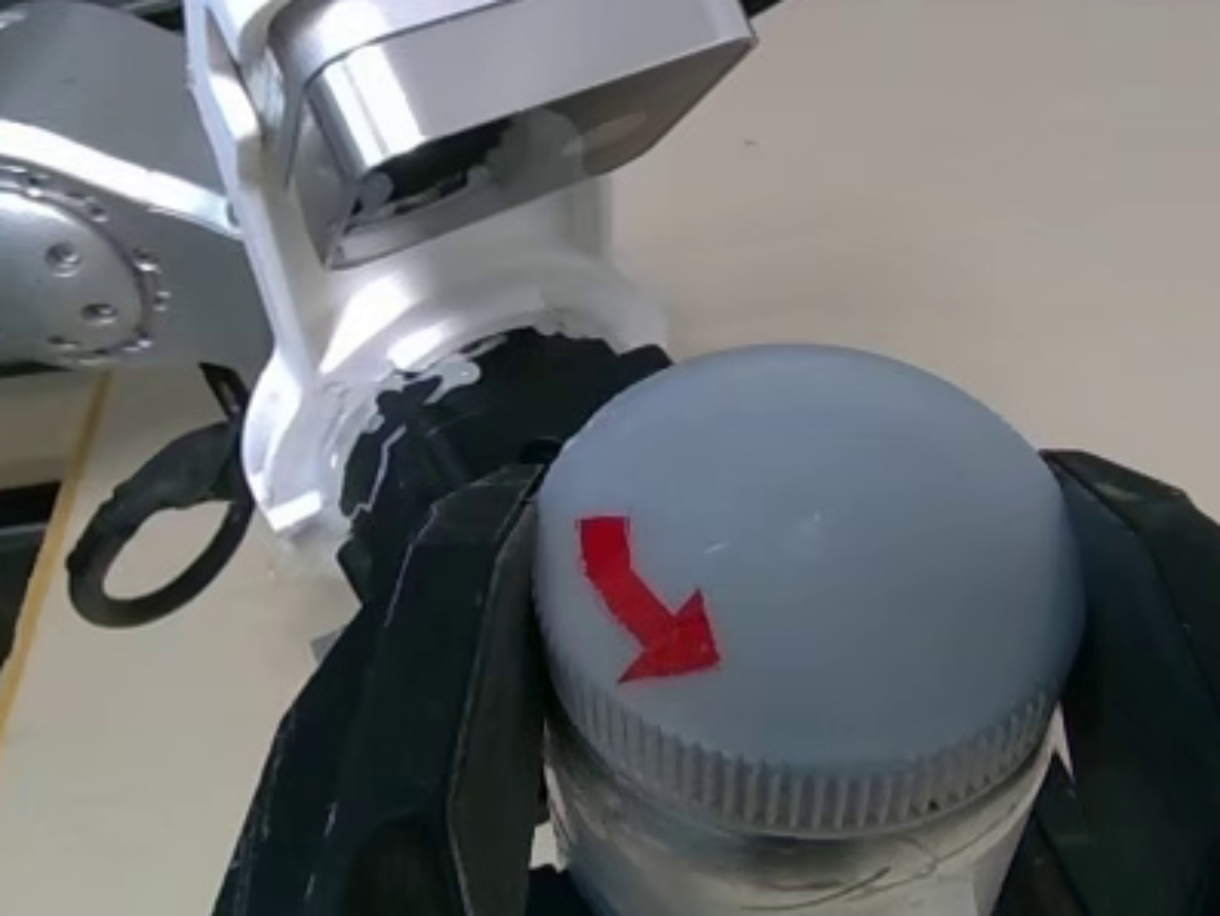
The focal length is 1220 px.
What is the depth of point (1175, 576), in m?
0.100
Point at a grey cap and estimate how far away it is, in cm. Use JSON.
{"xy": [815, 597], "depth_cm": 10.2}
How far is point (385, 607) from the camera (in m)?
0.097
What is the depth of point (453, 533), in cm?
10.4
